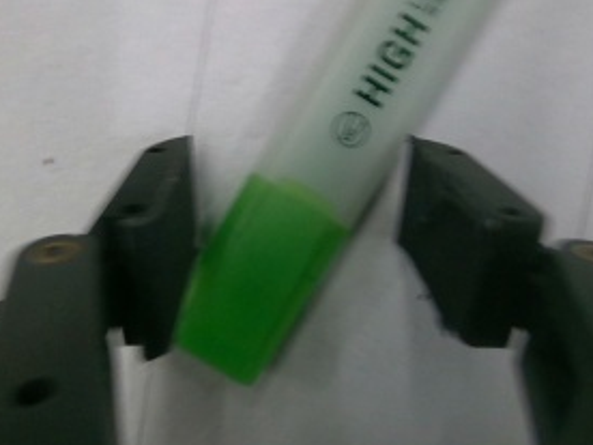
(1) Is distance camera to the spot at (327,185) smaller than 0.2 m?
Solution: yes
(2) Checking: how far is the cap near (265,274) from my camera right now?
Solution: 0.095 m
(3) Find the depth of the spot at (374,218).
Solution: 0.108 m
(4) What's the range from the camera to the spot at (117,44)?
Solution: 0.100 m
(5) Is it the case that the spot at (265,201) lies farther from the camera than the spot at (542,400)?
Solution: yes
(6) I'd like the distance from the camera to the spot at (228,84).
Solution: 0.103 m
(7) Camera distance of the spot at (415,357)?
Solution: 0.111 m
